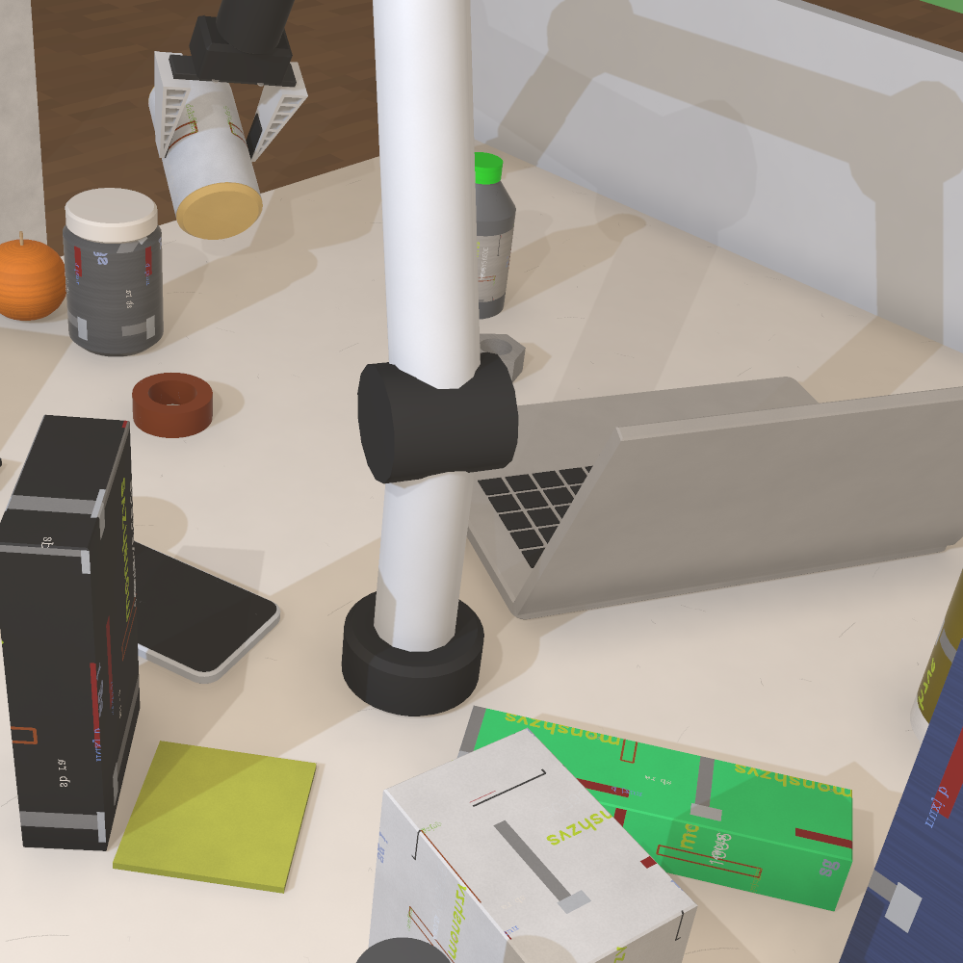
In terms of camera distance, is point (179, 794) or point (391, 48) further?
point (179, 794)

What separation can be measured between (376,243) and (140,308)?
0.273 meters

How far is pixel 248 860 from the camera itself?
0.687 meters

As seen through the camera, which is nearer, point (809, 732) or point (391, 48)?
point (391, 48)

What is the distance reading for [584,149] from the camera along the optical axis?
1374 millimetres

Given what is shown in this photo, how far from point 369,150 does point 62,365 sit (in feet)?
8.416

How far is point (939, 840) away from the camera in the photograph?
22.55 inches

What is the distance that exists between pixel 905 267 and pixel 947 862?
72.1cm

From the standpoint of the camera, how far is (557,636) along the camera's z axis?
0.850 metres

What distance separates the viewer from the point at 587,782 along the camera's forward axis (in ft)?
2.316

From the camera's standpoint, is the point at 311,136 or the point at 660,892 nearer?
the point at 660,892

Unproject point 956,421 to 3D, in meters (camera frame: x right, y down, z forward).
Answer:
(0.252, -0.032, 0.784)

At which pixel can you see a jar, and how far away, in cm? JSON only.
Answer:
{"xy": [114, 272], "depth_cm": 100.7}

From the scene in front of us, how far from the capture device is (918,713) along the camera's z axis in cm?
80.9

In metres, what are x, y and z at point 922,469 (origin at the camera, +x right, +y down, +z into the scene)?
(0.247, -0.007, 0.829)

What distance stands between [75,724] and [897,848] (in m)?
0.349

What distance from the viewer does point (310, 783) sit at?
2.398ft

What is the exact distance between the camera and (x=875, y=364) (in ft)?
3.810
